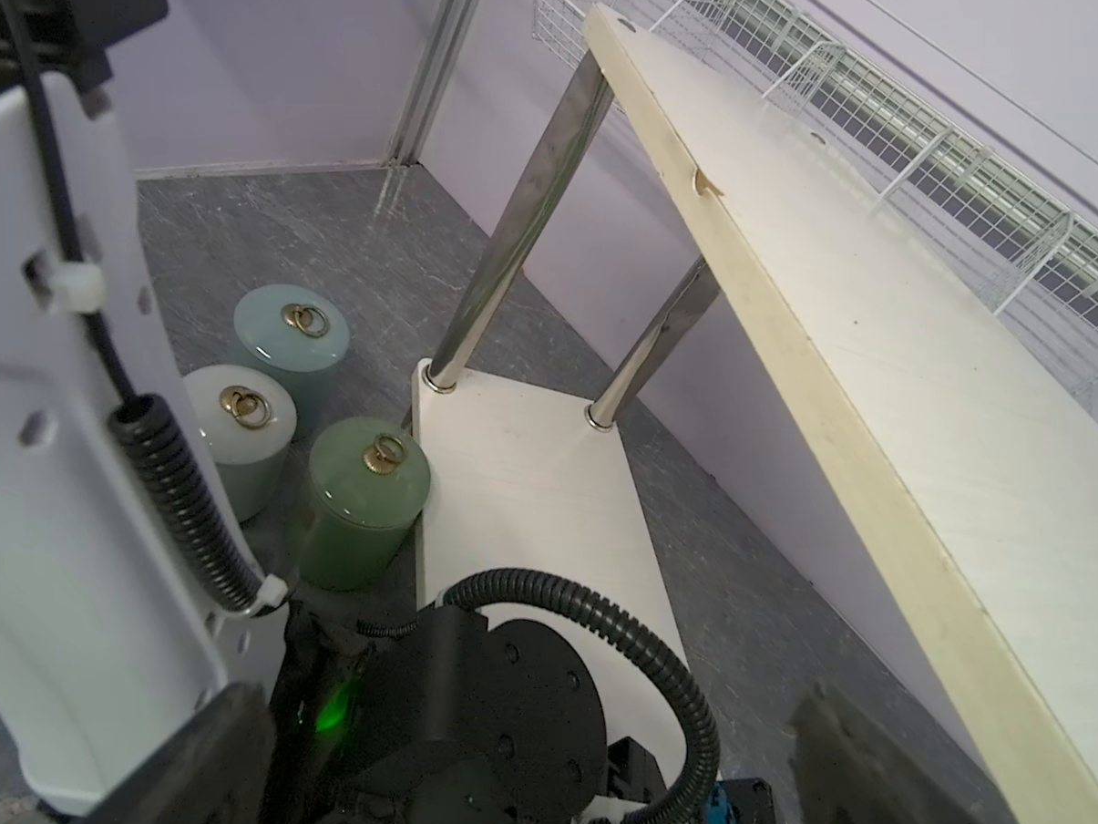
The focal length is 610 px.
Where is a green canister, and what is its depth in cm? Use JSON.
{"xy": [369, 475], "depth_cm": 39.1}
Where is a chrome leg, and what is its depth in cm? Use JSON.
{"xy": [582, 107], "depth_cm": 36.2}
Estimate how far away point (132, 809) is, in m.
0.069
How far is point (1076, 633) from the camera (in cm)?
12.9
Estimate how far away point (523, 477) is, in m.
0.490
